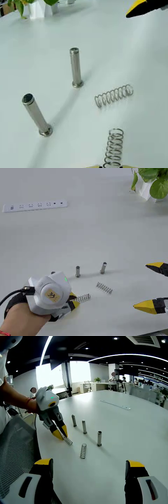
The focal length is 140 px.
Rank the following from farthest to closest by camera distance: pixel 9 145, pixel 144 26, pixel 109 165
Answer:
pixel 144 26 > pixel 9 145 > pixel 109 165

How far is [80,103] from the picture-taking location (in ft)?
0.59

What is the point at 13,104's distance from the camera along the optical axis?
0.19 metres

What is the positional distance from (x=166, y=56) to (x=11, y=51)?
0.38 meters

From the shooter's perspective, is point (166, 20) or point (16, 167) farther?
point (166, 20)

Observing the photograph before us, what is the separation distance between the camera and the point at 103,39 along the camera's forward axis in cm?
32.3

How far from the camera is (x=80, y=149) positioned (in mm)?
133

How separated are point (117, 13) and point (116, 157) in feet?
1.85

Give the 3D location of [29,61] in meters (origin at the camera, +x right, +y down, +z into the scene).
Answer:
(-0.114, -0.050, 0.272)

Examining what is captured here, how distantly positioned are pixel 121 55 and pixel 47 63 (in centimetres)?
14.4

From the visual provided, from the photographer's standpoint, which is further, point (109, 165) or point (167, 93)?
point (167, 93)

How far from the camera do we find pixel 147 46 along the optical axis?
11.71 inches

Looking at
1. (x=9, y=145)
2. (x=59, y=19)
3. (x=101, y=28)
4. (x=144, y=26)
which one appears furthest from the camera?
(x=59, y=19)

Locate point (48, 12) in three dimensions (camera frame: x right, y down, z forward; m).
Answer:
(-0.168, -0.320, 0.540)

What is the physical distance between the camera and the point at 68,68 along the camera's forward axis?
0.787ft

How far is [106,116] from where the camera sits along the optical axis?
16.2 cm

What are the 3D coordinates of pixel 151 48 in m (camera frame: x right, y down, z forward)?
(0.156, -0.091, 0.294)

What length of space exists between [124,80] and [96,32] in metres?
0.21

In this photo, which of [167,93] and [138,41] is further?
[138,41]

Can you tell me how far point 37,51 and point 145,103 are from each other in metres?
0.25

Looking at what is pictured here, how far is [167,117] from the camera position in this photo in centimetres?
15.3

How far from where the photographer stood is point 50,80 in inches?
8.64

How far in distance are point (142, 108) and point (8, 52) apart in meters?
0.34
